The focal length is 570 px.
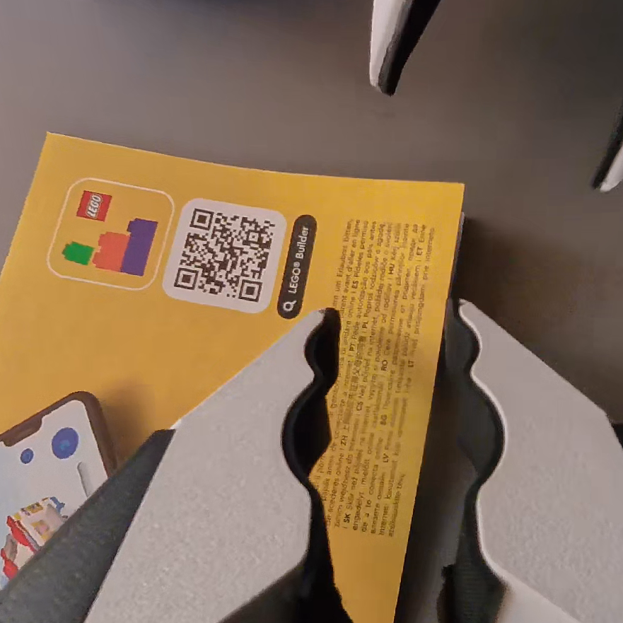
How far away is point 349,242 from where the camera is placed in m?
0.166

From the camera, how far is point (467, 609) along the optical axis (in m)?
0.138

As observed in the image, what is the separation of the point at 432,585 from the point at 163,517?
0.093 meters

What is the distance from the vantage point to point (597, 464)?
7.9cm

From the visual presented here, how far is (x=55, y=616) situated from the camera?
0.223ft

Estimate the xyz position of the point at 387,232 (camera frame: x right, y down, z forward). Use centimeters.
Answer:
(2.3, -2.1, 16.2)

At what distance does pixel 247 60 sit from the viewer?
19.4 centimetres

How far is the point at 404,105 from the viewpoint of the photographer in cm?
18.4

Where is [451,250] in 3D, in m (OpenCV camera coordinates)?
(0.040, -0.016, 0.153)

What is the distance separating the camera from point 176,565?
0.237ft

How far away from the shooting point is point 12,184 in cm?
18.9

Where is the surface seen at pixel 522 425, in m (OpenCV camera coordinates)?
(0.036, 0.019, 0.089)

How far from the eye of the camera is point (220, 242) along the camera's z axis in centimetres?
17.6
